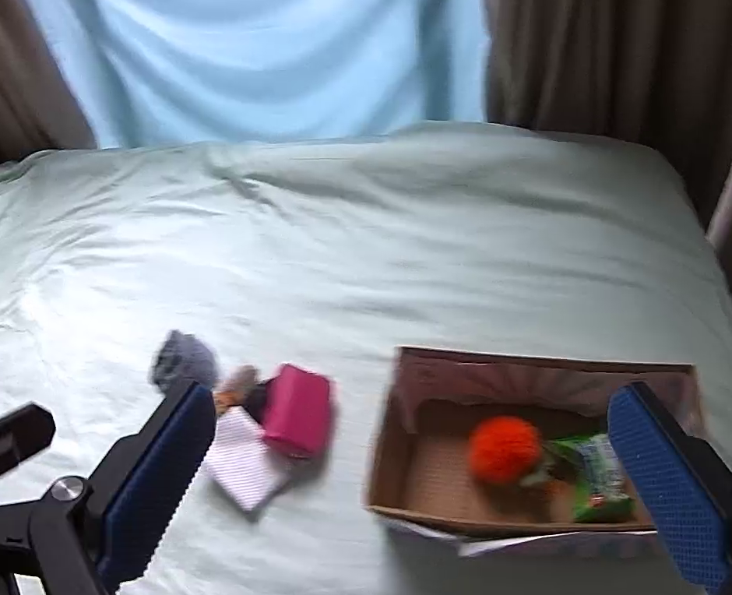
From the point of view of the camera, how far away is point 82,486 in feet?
0.243

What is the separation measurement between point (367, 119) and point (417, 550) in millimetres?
915

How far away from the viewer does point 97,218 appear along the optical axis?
83.0 cm

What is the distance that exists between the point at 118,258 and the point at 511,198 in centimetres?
66.9

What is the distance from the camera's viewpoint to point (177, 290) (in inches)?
27.45

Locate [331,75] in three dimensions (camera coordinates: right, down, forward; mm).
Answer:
(-85, -492, 985)

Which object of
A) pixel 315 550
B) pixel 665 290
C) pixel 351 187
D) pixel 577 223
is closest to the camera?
pixel 315 550

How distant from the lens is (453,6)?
831 mm

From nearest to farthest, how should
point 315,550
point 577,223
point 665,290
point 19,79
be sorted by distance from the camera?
point 315,550 → point 665,290 → point 577,223 → point 19,79

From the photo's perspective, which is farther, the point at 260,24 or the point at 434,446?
the point at 260,24

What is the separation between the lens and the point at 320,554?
458 millimetres

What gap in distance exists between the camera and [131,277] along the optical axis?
2.379 feet

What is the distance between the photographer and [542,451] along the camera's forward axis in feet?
1.442

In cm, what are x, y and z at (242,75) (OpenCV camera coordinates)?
(-30.0, -51.2, 100.6)

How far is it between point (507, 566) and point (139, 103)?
50.55 inches

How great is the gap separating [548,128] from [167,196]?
72.2 cm

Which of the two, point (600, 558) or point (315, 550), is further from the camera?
point (315, 550)

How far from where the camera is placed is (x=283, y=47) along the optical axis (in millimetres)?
943

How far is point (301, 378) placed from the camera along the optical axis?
1.744 ft

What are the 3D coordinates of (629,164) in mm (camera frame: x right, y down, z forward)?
(444, -216, 693)

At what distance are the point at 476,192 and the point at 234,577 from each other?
63.4 cm

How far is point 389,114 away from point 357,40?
0.642 feet
